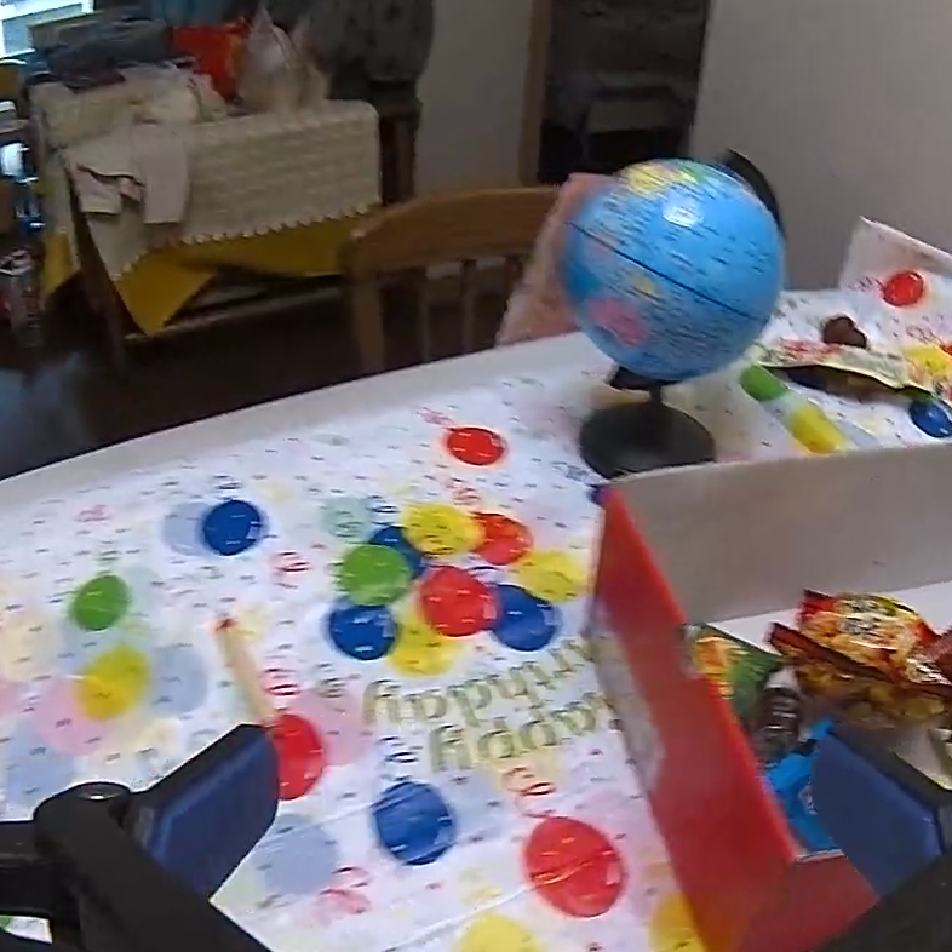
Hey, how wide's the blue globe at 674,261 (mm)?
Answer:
133 millimeters
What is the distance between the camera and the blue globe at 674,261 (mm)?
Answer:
494 millimeters
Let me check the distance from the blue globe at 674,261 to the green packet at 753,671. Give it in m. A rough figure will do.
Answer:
0.23 meters
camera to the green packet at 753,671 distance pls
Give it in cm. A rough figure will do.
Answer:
47 centimeters
